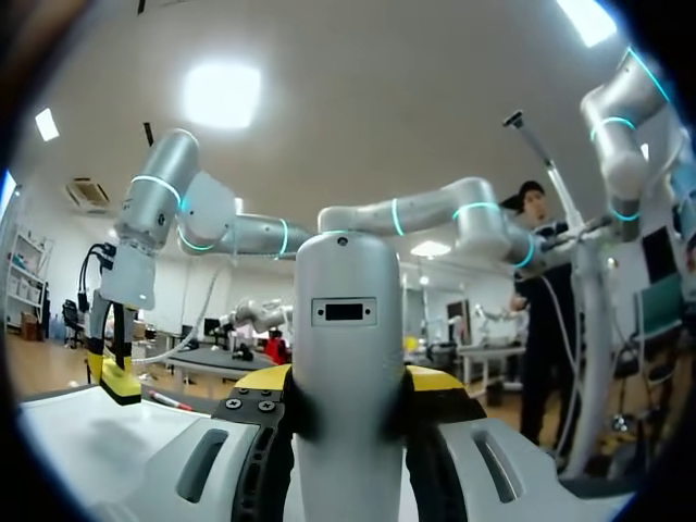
the surface at (511, 116) / the grey cylindrical inspection probe at (349, 359) distance: 86 centimetres
the grey cylindrical inspection probe at (349, 359) depth (from camera): 8 centimetres
lens-to-surface at (485, 314) distance: 308 centimetres
the surface at (340, 184) camera distance: 258 centimetres
the surface at (297, 169) depth (from camera): 230 centimetres
further back: the surface at (511, 116) or the surface at (246, 196): the surface at (246, 196)
the surface at (481, 356) distance from the surface at (297, 169): 336 centimetres
the surface at (288, 215) camera distance: 318 centimetres
